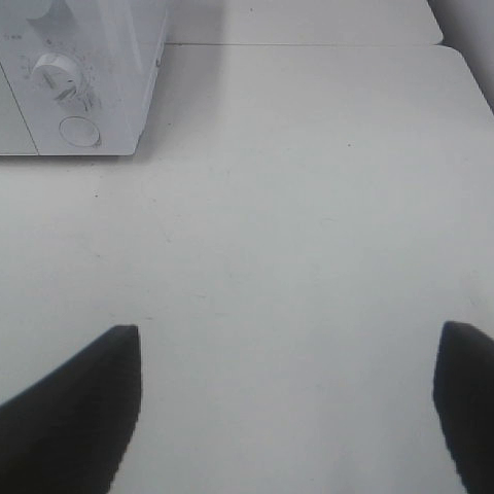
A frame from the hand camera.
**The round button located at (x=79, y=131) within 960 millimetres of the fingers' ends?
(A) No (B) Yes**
B

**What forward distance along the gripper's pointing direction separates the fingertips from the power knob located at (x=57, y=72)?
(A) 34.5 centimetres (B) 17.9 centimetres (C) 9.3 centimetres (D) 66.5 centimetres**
A

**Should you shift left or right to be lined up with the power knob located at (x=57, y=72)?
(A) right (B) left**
B

